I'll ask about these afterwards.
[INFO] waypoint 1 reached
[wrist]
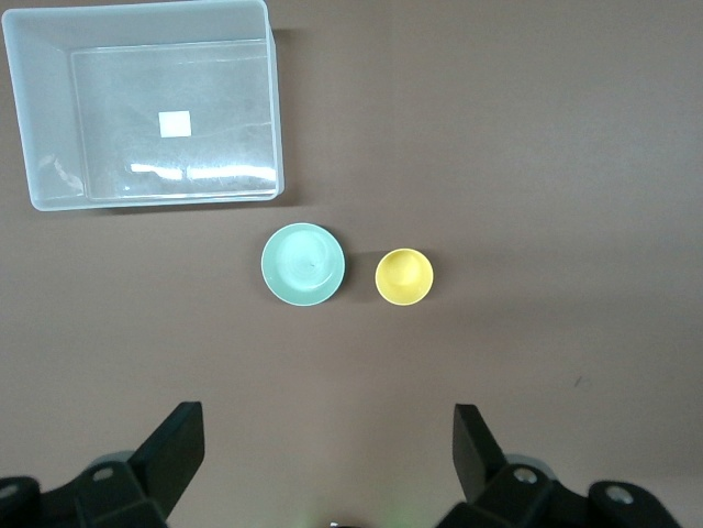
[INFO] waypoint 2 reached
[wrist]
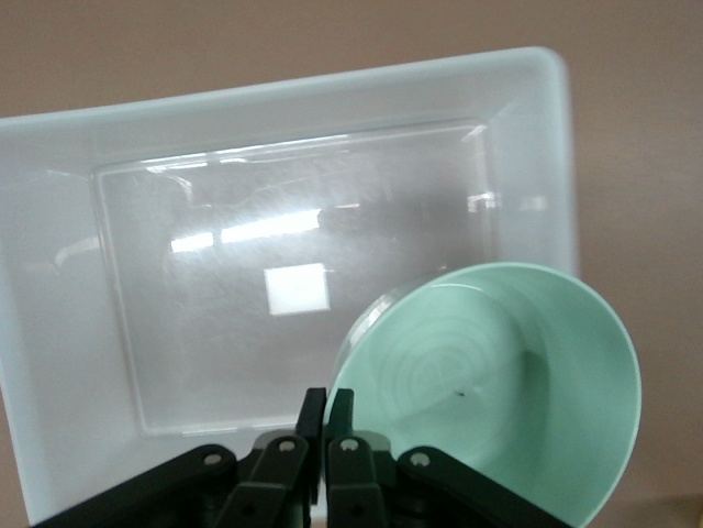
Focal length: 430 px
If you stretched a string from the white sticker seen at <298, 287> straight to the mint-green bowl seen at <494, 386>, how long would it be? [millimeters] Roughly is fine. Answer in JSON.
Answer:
{"answer_mm": 176}
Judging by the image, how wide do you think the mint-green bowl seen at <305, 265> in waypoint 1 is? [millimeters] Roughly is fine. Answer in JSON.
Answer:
{"answer_mm": 125}
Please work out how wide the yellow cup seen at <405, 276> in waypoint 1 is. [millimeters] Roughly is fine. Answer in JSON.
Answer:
{"answer_mm": 81}
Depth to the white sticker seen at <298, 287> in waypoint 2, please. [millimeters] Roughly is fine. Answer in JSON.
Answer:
{"answer_mm": 327}
